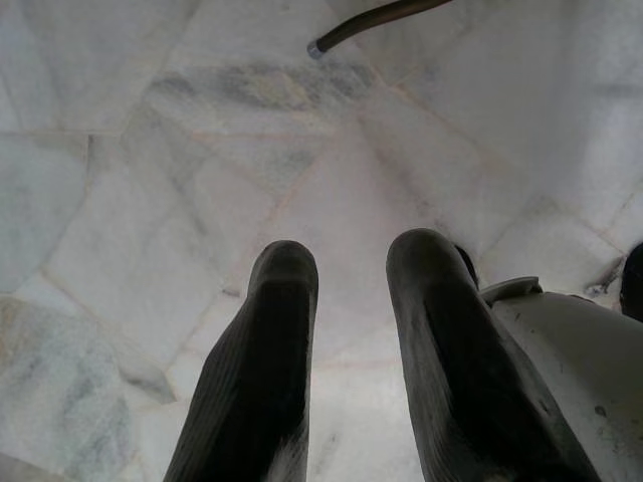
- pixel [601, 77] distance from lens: 23 in
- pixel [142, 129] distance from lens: 28 in
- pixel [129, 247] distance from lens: 29 in
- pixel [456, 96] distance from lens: 24 in
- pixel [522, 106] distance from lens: 24 in
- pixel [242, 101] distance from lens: 27 in
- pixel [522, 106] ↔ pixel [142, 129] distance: 25 in
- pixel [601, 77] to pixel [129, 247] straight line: 32 in
